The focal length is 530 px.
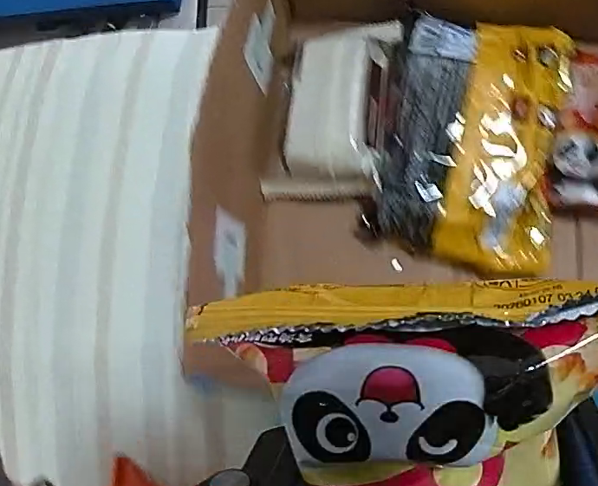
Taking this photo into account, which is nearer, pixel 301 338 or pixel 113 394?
pixel 301 338

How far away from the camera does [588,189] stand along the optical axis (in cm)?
27.5

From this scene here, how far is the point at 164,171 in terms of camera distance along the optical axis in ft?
1.15

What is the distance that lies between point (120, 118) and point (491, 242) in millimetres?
268

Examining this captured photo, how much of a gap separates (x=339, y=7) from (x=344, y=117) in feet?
0.29

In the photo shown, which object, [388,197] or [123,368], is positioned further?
[123,368]

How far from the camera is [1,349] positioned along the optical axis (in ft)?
1.16

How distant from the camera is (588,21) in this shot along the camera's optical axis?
0.29m

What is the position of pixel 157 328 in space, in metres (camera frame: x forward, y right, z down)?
(0.334, -0.094, 0.054)

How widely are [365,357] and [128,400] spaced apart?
293mm

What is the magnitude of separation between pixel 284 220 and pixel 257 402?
11.1 centimetres

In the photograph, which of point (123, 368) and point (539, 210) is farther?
point (123, 368)

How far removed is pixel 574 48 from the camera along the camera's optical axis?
11.43 inches

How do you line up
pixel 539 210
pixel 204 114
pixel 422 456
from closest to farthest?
pixel 422 456 → pixel 204 114 → pixel 539 210

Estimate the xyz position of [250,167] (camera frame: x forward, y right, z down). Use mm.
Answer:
(293, -27, -41)

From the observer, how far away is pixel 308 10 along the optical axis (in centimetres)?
33.1

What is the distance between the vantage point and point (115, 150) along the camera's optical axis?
36.1 centimetres

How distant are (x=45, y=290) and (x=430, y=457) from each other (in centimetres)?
34.4

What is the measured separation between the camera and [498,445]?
0.08 m

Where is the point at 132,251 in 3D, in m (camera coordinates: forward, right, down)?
(0.346, -0.113, 0.006)

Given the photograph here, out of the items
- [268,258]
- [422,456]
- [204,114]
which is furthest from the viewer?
[268,258]

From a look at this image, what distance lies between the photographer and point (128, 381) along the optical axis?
0.33 metres

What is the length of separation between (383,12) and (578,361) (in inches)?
11.73
